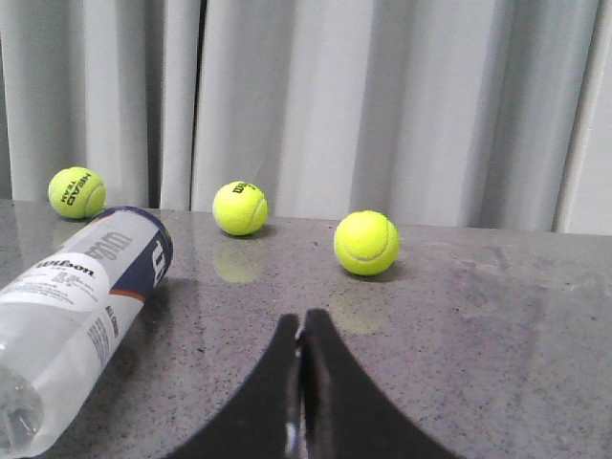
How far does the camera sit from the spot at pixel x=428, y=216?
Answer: Around 0.70 m.
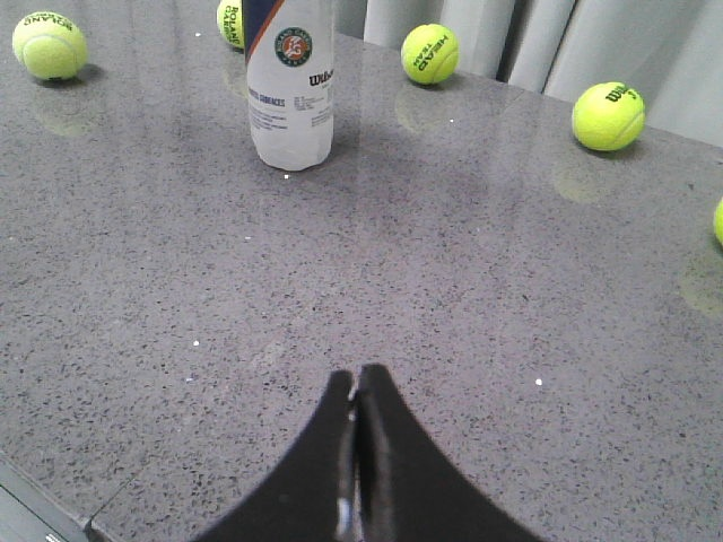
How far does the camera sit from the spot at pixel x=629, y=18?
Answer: Around 0.60 m.
